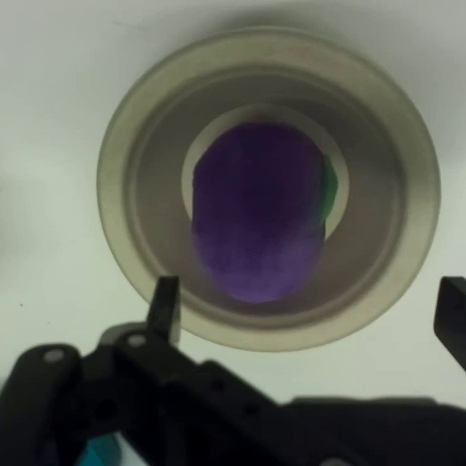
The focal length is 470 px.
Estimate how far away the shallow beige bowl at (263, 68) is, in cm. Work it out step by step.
Physical span ~ 16.6 cm
Opposite edges: (110, 124), (424, 256)
Span in the image = sqrt((424 - 110)**2 + (256 - 124)**2) = 341 px
Distance = focal length * physical span / span in the image = 470 * 16.6 / 341 = 22.9 cm
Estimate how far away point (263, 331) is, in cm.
25.8
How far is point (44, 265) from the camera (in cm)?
30.1
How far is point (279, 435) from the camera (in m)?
0.077
